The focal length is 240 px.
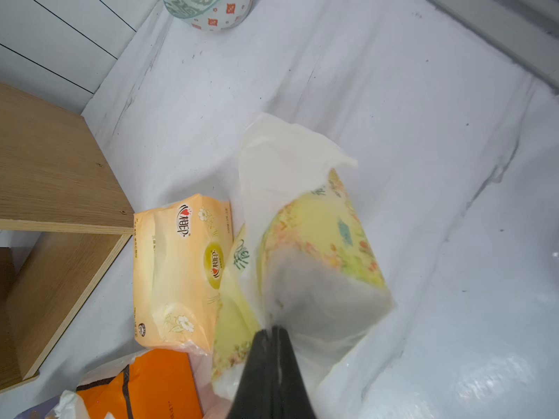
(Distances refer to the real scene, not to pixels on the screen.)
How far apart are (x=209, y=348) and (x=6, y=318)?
1.488 ft

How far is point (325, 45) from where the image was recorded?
9.07 inches

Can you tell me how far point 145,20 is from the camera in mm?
359

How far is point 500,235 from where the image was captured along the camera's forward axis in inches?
6.31

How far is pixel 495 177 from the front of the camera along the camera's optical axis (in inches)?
6.50

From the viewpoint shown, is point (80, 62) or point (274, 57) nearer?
point (274, 57)

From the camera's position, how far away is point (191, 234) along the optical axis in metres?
0.203

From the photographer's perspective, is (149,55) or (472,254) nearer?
(472,254)

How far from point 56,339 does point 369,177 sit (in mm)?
470

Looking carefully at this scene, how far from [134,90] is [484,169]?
429 mm

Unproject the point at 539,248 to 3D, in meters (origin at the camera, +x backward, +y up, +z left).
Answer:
(-0.152, -0.023, -0.163)

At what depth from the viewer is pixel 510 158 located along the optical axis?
0.163 m

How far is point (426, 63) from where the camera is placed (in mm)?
192

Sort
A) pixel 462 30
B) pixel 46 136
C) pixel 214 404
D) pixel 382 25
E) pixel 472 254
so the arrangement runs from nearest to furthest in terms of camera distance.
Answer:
pixel 472 254 < pixel 462 30 < pixel 382 25 < pixel 214 404 < pixel 46 136

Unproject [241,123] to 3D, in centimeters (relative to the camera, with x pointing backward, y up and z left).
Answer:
(-25.8, 8.9, 4.2)

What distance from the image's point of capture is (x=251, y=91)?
259mm

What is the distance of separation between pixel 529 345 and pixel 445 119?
0.483 ft

